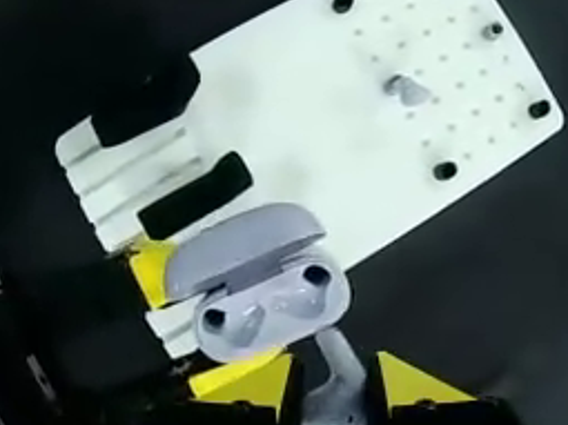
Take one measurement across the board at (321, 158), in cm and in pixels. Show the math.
Actual size ≈ 16.0 cm
Endpoints: (238, 25), (379, 250)
Size in pixels = √((379 − 238)² + (250 − 25)²) = 266 px
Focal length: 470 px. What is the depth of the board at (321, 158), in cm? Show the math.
Depth = focal length × actual size / size in pixels = 470 × 16.0 / 266 = 28.3 cm
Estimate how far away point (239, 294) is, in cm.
13.4
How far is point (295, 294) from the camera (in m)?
0.14
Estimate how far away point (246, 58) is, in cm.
26.8
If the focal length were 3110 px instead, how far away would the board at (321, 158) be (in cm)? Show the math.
Depth = focal length × actual size / size in pixels = 3110 × 16.0 / 266 = 187.1 cm
